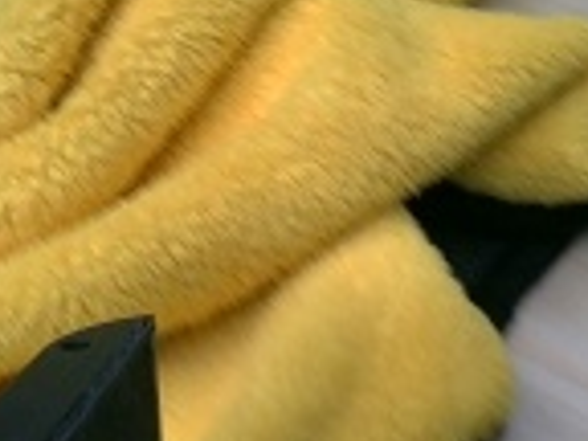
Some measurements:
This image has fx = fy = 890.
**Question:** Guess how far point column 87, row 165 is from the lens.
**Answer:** ~15.2 cm

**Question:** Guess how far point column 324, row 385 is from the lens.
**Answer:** ~13.3 cm

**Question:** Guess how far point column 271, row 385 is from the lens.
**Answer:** ~13.3 cm

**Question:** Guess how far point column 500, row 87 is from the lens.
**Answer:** ~16.4 cm

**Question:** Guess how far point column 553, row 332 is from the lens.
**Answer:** ~17.0 cm

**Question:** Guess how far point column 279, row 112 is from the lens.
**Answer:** ~15.5 cm

